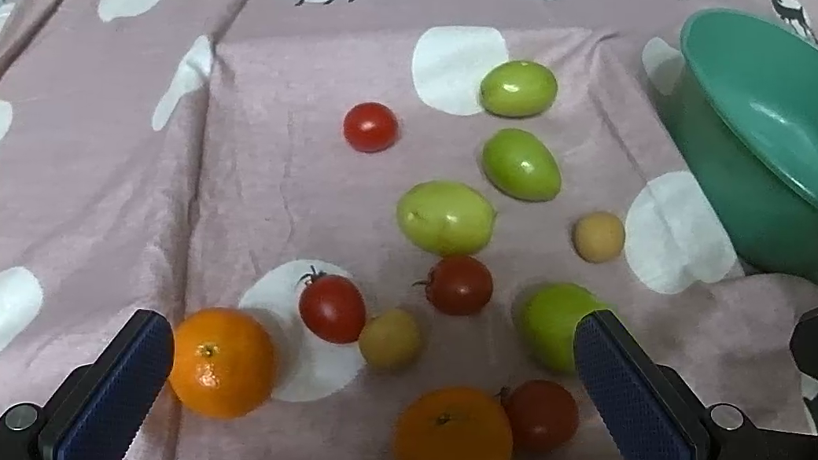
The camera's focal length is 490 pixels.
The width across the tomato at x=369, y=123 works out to 3.1 cm.
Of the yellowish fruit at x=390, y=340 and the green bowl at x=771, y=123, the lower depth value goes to the yellowish fruit.
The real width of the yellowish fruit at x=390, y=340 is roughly 2.6 cm.
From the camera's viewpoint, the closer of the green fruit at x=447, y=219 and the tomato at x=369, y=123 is the green fruit.
